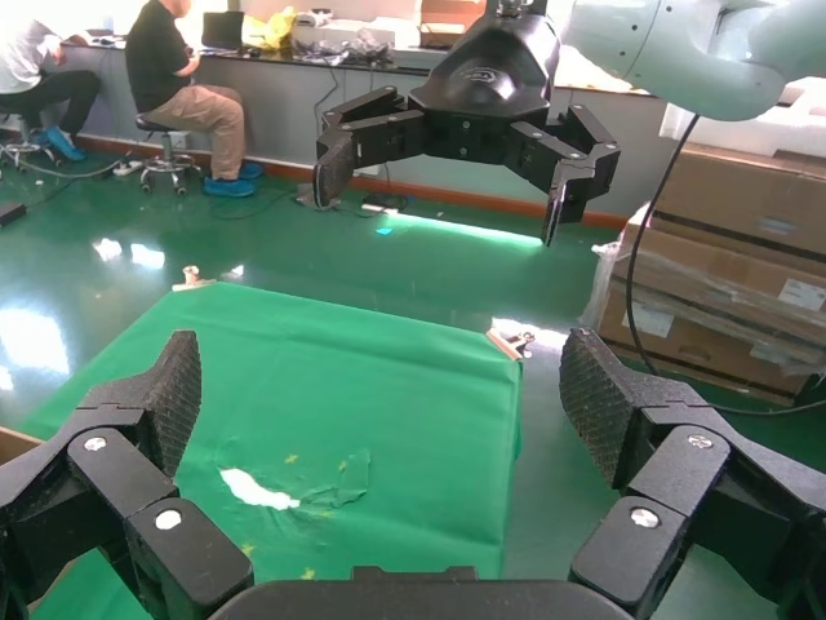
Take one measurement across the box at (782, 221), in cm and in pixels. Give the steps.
Real size ≈ 29.4 cm
Opposite edges: (771, 262), (800, 158)
Size in the image = sqrt((800 - 771)^2 + (262 - 158)^2) = 108 px
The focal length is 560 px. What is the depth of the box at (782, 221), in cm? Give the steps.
Depth = focal length * real size / size in the image = 560 * 29.4 / 108 = 152.4 cm
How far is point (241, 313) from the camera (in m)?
0.926
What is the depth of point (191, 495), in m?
0.622
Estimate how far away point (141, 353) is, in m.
0.830
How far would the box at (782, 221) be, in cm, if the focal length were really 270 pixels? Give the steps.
Depth = focal length * real size / size in the image = 270 * 29.4 / 108 = 73.5 cm
